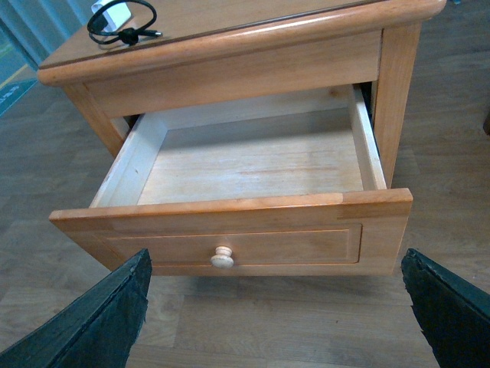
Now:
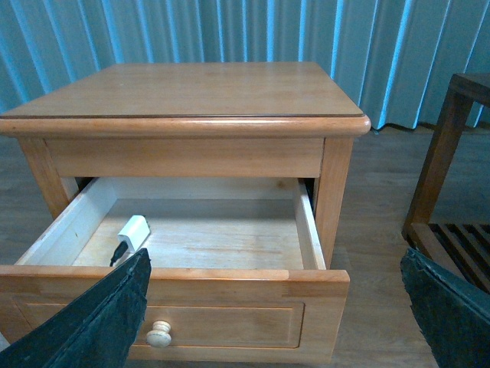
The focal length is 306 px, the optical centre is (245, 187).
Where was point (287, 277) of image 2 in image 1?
[341, 201]
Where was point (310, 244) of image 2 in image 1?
[368, 158]
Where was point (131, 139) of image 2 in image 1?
[164, 69]
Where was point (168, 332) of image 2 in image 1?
[229, 255]
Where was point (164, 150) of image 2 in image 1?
[200, 75]
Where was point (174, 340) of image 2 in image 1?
[236, 261]
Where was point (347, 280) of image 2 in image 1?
[409, 198]
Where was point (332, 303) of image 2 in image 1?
[393, 222]
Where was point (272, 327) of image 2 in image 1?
[330, 246]
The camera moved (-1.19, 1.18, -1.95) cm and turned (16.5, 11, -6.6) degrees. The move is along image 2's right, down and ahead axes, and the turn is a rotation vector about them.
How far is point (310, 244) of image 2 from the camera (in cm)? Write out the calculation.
In image 1: (368, 158)
Lens distortion: small
With the camera's turn undone = (368, 158) rotated by (-16.5, -11, 6.6) degrees = (303, 257)
Shift in y = 257 - 244 = 13 px
Pixels from centre = 257 - 187 = 70 px
Depth = (focal length · move down - pixels from centre · move ahead) / shift = (306 · 1.18 - 70 · (-1.95)) / 13 = (361.08 - (-136.5)) / 13 = 497.58 / 13 = 38.3 cm
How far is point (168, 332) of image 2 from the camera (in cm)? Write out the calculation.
In image 1: (229, 255)
Lens distortion: small
With the camera's turn undone = (229, 255) rotated by (-16.5, -11, 6.6) degrees = (148, 355)
Shift in y = 355 - 332 = 23 px
Pixels from centre = 355 - 187 = 168 px
Depth = (focal length · move down - pixels from centre · move ahead) / shift = (306 · 1.18 - 168 · (-1.95)) / 23 = (361.08 - (-327.6)) / 23 = 688.68 / 23 = 29.9 cm
